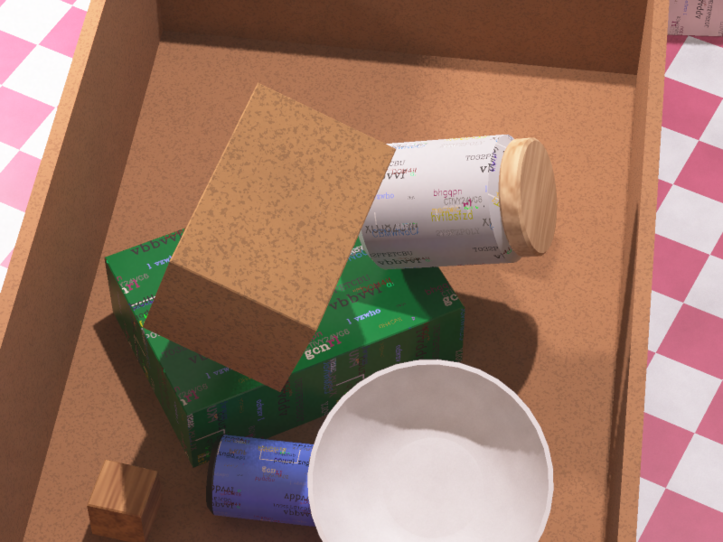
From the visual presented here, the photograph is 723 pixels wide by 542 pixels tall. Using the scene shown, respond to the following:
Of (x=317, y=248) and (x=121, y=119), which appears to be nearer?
(x=317, y=248)

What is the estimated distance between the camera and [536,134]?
1600 millimetres

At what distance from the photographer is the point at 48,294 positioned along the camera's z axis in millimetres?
1376

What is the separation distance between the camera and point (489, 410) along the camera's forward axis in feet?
4.345

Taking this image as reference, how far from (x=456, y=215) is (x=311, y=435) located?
19.2 cm

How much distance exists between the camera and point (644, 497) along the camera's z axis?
1.399 metres

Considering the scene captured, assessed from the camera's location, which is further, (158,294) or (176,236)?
(176,236)

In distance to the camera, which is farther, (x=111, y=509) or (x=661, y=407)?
(x=661, y=407)

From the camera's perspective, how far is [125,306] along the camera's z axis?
1436mm

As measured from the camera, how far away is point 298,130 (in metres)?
1.288

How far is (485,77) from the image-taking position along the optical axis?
163.8 centimetres

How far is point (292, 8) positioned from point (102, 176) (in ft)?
0.755

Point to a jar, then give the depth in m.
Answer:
[463, 203], 1.351 m

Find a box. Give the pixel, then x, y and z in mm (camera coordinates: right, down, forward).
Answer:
(269, 238), at (-55, -20, 1250)

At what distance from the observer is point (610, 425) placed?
1431 mm

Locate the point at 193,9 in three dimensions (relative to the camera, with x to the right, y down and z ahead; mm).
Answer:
(-132, -207, 1648)

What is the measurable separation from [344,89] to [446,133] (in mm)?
91

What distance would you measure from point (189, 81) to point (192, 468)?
362mm

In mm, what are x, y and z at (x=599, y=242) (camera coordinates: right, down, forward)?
(175, -21, 1533)
